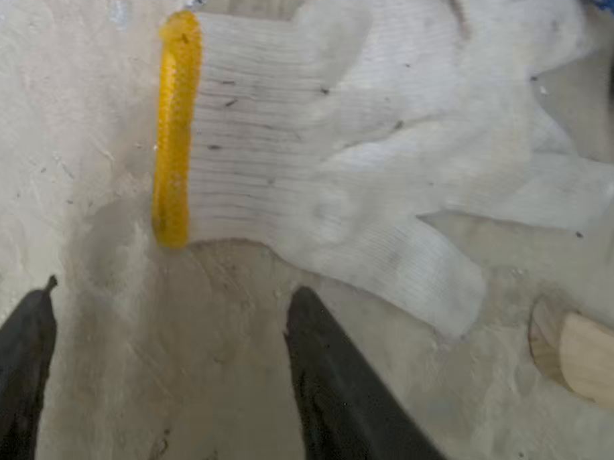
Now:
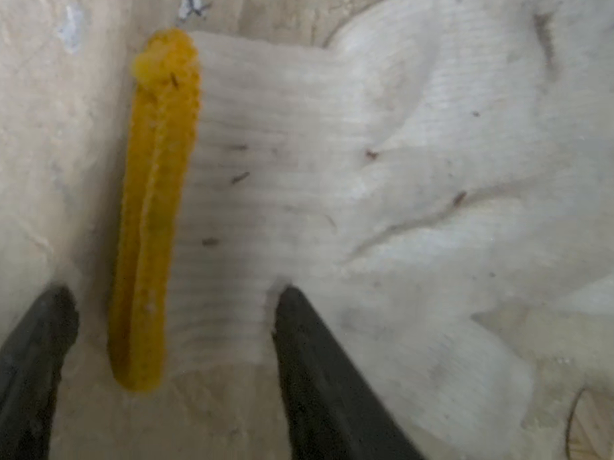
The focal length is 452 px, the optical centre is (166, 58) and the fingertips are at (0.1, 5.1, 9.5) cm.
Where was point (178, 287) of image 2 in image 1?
[195, 177]
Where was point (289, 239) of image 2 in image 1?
[269, 148]
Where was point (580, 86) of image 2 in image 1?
[490, 43]
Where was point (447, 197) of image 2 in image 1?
[389, 124]
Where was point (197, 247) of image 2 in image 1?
[205, 149]
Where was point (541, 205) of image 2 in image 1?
[456, 124]
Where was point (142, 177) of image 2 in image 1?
[166, 98]
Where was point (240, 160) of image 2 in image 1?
[230, 91]
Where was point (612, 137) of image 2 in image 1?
[517, 79]
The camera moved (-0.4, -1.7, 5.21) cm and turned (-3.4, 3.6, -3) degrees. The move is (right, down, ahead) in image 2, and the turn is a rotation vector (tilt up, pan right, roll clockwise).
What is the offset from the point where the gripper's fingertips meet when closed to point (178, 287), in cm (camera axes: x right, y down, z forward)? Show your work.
Same point in image 1: (195, 177)
Lens distortion: small
Without the rotation = (195, 177) rotated by (3.4, -3.6, 3) degrees = (161, 149)
Disparity in y = 149 - 287 = -138 px
Pixels from centre = 149 - 58 = 91 px
Depth = (focal length * move down - pixels from centre * move ahead) / disparity = (452 * (-1.7) - 91 * 5.21) / (-138) = (-768.4 - 474.11) / (-138) = -1242.51 / (-138) = 9.0 cm
Right of the camera ≈ 0.2 cm
Down from the camera ≈ 4.3 cm
Offset = (right, down, depth) - fingertips = (0.2, 4.3, 9.0) - (0.1, 5.1, 9.5) = (0.1, -0.8, -0.5) cm
Between the fingers? yes
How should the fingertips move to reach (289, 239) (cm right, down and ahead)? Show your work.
Same point in image 1: (269, 148)
Lens distortion: small
Without the rotation = (269, 148) rotated by (3.4, -3.6, 3) degrees = (235, 124)
Disparity in y = 124 - 239 = -115 px
Pixels from centre = 124 - 58 = 66 px
Depth = (focal length * move down - pixels from centre * move ahead) / disparity = (452 * (-1.7) - 66 * 5.21) / (-115) = (-768.4 - 343.86) / (-115) = -1112.26 / (-115) = 9.7 cm
Right of the camera ≈ 2.6 cm
Down from the camera ≈ 3.6 cm
Offset = (right, down, depth) - fingertips = (2.6, 3.6, 9.7) - (0.1, 5.1, 9.5) = (2.5, -1.5, 0.2) cm
Between the fingers? maybe
